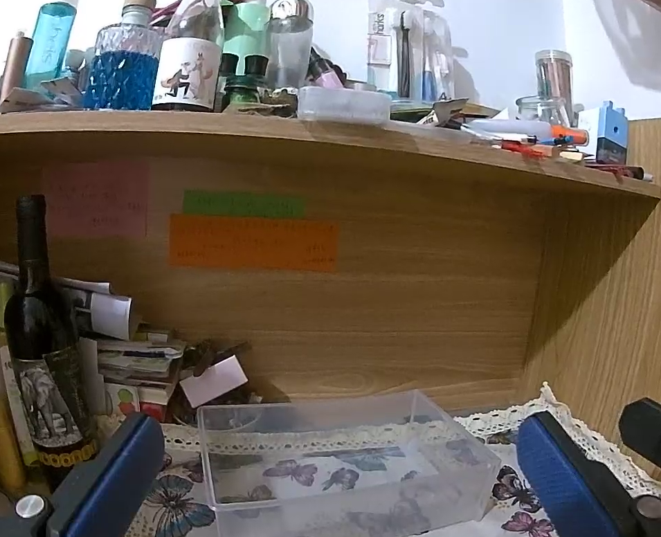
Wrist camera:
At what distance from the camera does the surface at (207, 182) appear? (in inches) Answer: 18.9 in
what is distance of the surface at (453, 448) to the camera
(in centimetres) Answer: 39.8 cm
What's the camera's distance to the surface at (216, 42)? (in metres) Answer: 0.300 m
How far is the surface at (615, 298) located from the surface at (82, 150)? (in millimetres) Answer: 623 mm
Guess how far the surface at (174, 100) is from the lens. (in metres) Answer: 0.289 m
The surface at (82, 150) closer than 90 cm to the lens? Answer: Yes
